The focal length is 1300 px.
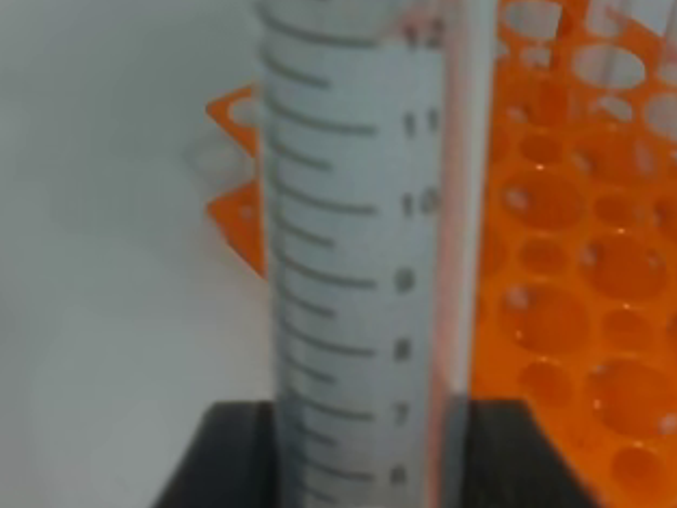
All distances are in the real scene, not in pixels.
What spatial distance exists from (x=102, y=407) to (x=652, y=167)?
0.670ft

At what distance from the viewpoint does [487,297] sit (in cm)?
41.0

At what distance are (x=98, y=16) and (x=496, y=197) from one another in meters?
0.221

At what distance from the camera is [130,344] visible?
44.5 centimetres

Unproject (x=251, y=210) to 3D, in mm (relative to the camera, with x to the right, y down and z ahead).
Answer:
(-32, -16, 483)

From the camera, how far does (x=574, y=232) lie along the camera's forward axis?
42.7 centimetres

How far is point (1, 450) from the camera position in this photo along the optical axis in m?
0.412

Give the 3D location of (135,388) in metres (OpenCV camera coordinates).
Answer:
(-0.067, 0.044, 0.433)

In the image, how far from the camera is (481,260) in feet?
1.383

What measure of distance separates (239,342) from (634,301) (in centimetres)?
13.3

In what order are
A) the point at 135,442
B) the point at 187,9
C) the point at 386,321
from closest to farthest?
the point at 386,321
the point at 135,442
the point at 187,9

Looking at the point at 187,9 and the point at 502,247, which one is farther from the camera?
the point at 187,9

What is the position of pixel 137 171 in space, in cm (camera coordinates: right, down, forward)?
(-7.8, -3.2, 50.3)

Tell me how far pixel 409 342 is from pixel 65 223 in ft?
1.304

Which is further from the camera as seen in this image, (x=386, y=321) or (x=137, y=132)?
(x=137, y=132)

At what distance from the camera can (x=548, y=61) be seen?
502mm

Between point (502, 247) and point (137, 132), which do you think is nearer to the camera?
point (502, 247)

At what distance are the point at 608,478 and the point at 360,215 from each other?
295mm

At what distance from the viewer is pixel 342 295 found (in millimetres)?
95

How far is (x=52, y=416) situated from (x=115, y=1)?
0.742 feet

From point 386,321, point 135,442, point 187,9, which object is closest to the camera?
point 386,321

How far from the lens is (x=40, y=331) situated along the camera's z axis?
44.5cm

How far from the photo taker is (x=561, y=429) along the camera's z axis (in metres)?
0.379
